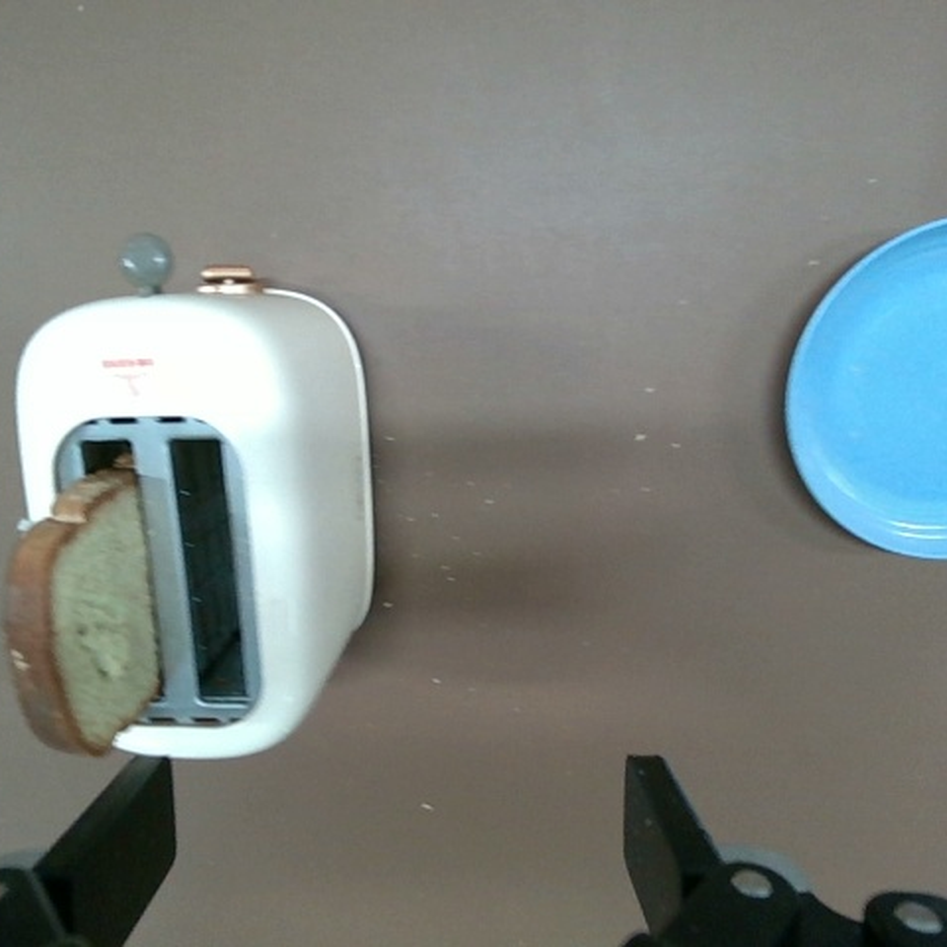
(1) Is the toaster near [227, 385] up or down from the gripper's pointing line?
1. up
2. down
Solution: 1. up
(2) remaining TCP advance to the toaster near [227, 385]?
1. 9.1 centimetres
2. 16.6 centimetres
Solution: 2. 16.6 centimetres
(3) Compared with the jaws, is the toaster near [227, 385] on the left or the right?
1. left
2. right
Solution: 1. left
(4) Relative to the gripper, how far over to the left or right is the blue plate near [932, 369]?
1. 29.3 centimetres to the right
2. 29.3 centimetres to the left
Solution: 1. 29.3 centimetres to the right
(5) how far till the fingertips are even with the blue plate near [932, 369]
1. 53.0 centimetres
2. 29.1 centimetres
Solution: 2. 29.1 centimetres
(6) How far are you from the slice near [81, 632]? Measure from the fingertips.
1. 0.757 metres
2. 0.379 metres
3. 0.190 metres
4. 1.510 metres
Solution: 3. 0.190 metres
